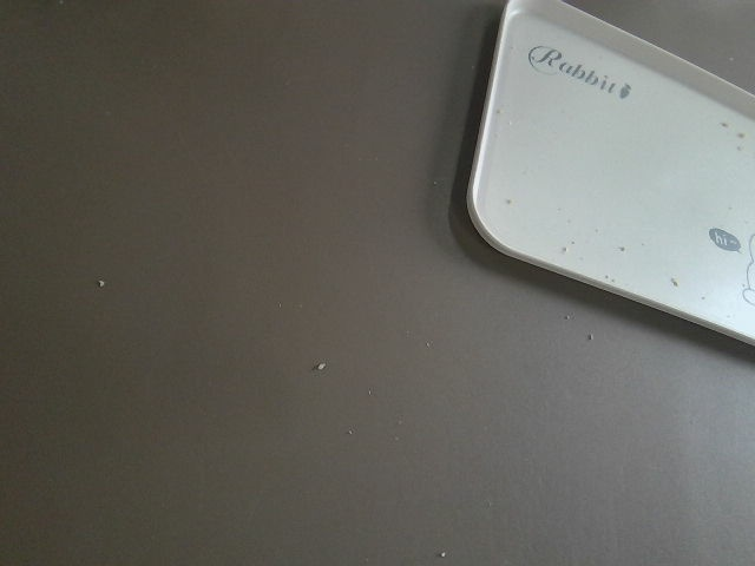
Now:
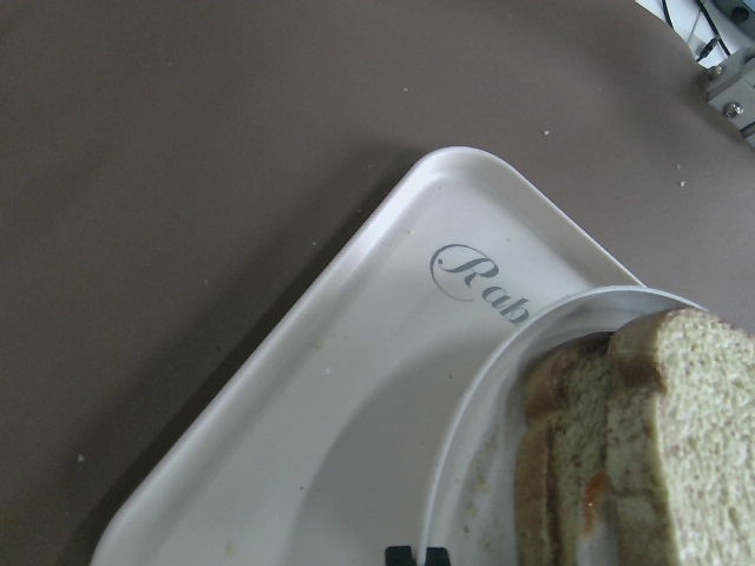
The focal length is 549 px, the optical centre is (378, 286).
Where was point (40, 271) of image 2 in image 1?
[373, 112]
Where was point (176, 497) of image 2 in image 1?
[481, 185]
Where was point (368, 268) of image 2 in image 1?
[503, 70]
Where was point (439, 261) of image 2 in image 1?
[532, 57]
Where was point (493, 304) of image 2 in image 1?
[566, 72]
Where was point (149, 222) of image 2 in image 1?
[400, 78]
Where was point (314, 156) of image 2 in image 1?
[449, 23]
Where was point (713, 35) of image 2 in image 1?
out of view
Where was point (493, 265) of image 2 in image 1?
[558, 52]
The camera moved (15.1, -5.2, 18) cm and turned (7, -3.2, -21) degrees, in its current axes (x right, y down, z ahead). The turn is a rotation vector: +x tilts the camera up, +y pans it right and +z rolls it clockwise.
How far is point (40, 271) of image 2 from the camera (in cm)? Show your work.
Match in image 1: (373, 112)
Lens distortion: small
Corrected for the turn = (373, 112) rotated by (-7, 3.2, 21) degrees = (452, 196)
Parallax in x = 452 - 40 = 412 px
Pixels from centre = 452 - 378 = 74 px
Depth = (focal length * move right - pixels from centre * move ahead) / parallax = (549 * 15.1 - 74 * 18) / 412 = (8289.9 - 1332) / 412 = 6957.9 / 412 = 16.9 cm
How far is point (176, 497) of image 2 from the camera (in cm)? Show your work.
Match in image 1: (481, 185)
Lens distortion: small
Corrected for the turn = (481, 185) rotated by (-7, 3.2, 21) degrees = (529, 300)
Parallax in x = 529 - 176 = 353 px
Pixels from centre = 529 - 378 = 151 px
Depth = (focal length * move right - pixels from centre * move ahead) / parallax = (549 * 15.1 - 151 * 18) / 353 = (8289.9 - 2718) / 353 = 5571.9 / 353 = 15.8 cm
